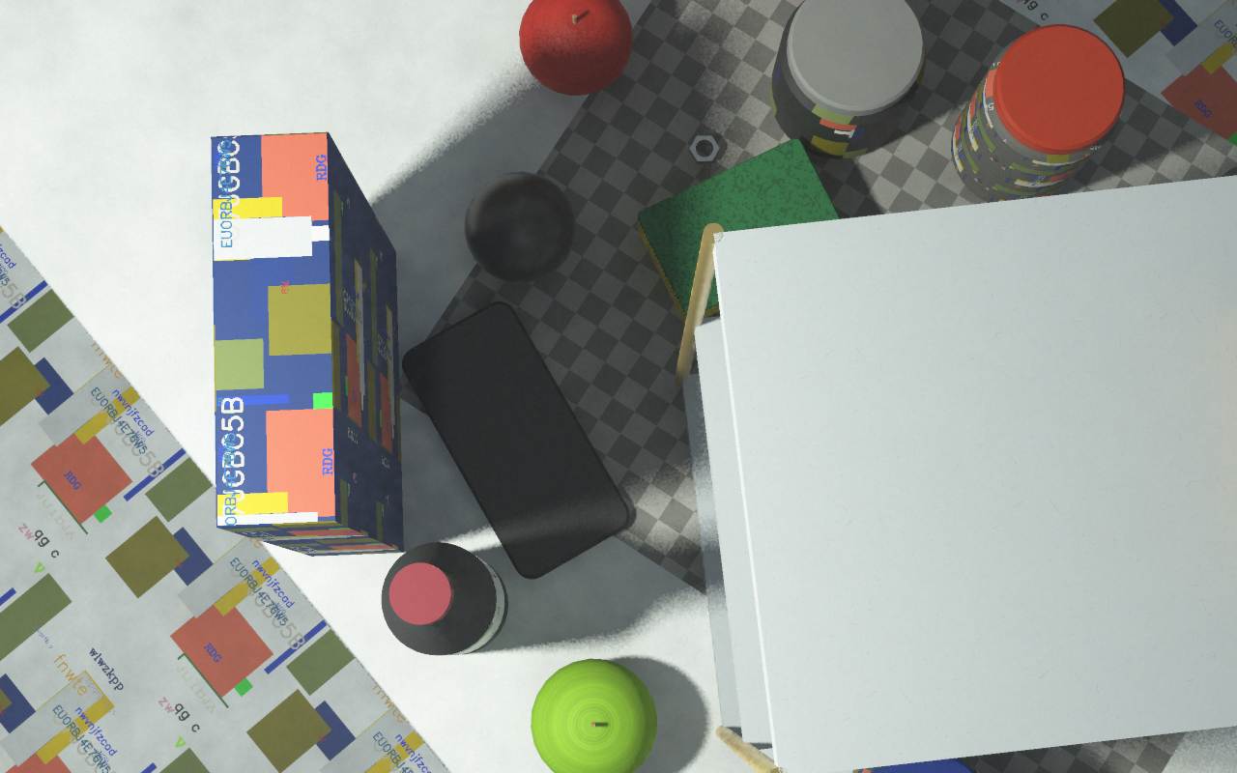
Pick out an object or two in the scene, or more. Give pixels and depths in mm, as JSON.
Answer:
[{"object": "box", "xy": [303, 351], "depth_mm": 930}]

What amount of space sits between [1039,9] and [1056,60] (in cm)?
88.3

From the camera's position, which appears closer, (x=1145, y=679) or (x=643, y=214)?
(x=1145, y=679)

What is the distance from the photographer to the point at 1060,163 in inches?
43.71

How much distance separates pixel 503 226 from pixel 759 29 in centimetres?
21.8

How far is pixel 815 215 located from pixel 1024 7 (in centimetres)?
84.2

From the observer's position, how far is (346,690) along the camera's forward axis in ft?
6.094

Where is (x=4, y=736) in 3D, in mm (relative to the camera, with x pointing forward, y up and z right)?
(1852, -325, -569)

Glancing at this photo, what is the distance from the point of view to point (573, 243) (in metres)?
1.195

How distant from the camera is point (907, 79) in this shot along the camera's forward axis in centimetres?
113.2

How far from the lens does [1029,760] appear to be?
1186 mm

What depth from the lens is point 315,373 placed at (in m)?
0.928

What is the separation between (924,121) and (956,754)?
0.567 metres

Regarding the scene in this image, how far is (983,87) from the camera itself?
1.123 m

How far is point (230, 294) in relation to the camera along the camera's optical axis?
0.933m

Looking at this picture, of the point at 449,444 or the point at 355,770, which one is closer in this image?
the point at 449,444

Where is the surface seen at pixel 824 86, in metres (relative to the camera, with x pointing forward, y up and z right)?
(1.131, 0.170, 0.117)

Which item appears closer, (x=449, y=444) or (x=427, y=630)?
(x=427, y=630)
